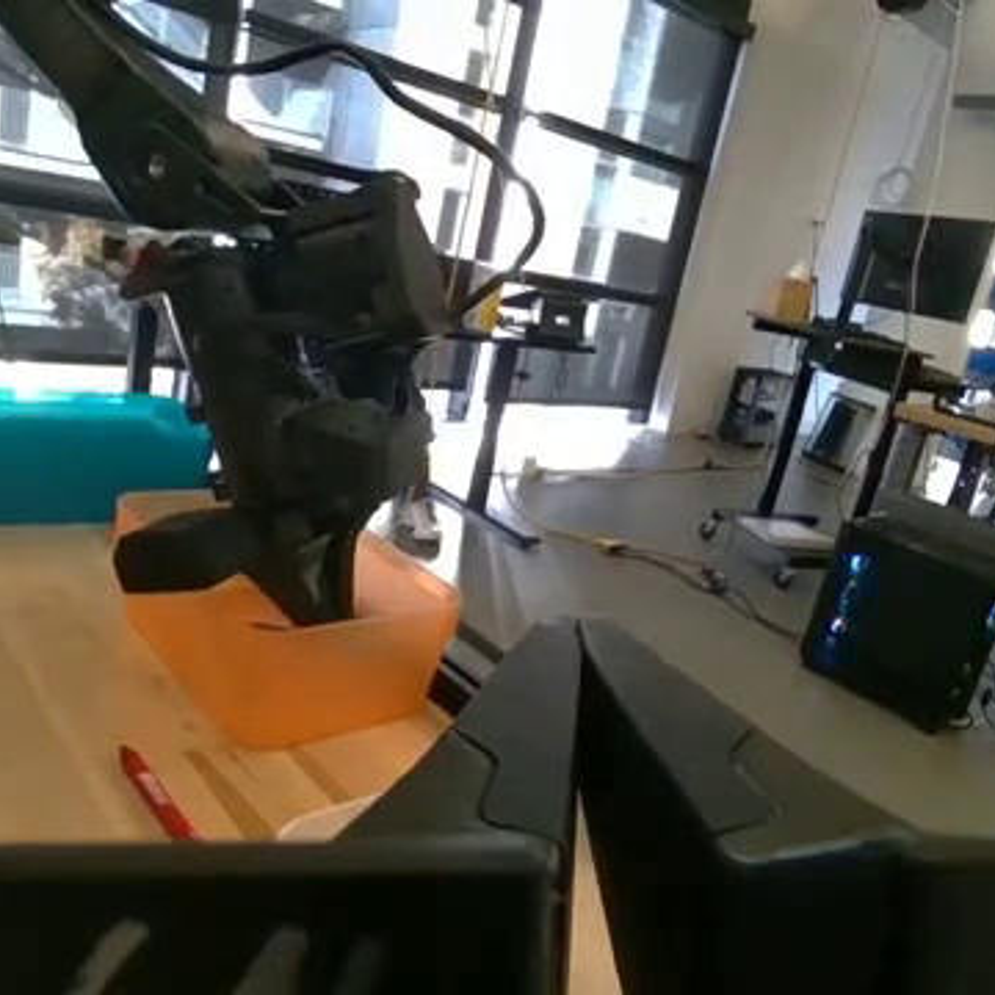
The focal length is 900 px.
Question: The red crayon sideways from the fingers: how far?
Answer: It's 162 millimetres left.

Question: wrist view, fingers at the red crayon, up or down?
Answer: Go down.

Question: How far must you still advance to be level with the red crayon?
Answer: Roughly 217 millimetres.

